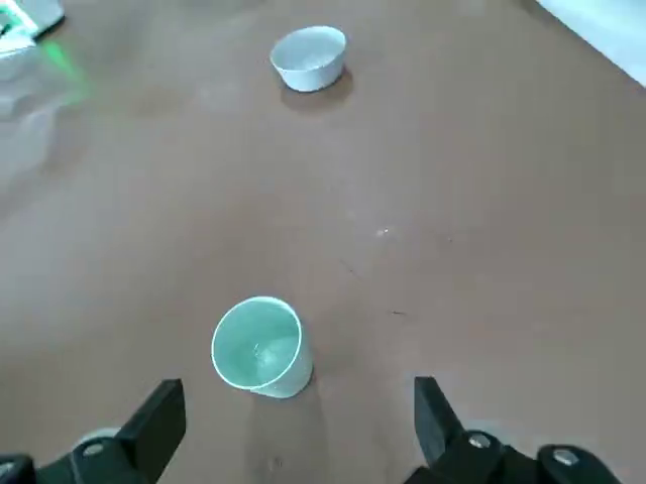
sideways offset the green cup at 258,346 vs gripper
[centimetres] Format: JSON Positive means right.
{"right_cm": -5.5}
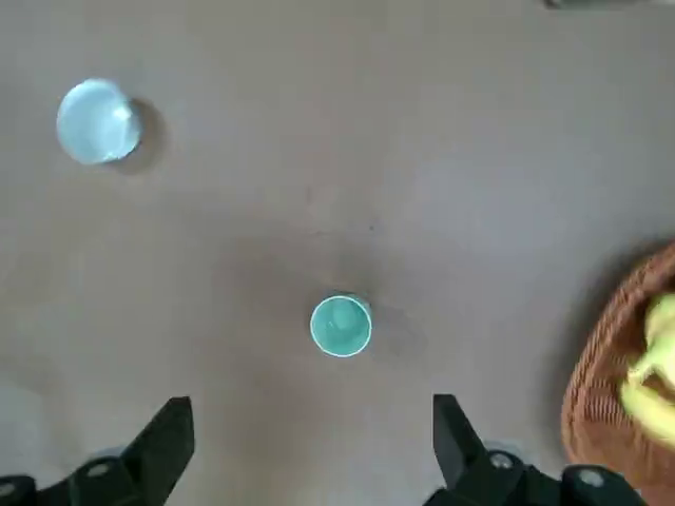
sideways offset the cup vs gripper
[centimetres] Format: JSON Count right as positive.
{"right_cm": 0.9}
